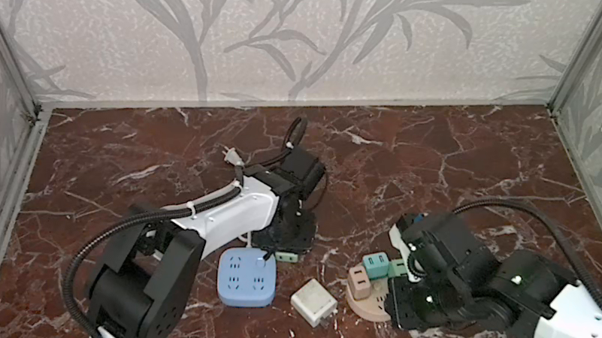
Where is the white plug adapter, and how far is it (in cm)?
(313, 300), 91.5 cm
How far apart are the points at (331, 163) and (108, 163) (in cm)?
46.1
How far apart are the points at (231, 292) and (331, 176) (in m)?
0.329
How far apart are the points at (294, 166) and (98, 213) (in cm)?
45.0
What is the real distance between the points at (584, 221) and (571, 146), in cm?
24.0
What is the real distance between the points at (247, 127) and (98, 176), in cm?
32.8
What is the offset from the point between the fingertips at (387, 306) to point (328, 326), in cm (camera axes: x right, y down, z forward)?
-7.3, 6.3, 11.4
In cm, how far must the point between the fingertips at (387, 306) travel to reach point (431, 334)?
17.1
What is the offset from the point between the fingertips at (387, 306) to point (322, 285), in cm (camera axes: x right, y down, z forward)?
-7.8, 0.6, 15.6
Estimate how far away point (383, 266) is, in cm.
90.3
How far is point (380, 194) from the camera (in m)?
1.089
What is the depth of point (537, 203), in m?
1.076
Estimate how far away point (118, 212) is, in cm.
106.2
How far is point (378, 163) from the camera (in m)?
1.144
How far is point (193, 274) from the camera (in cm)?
57.4
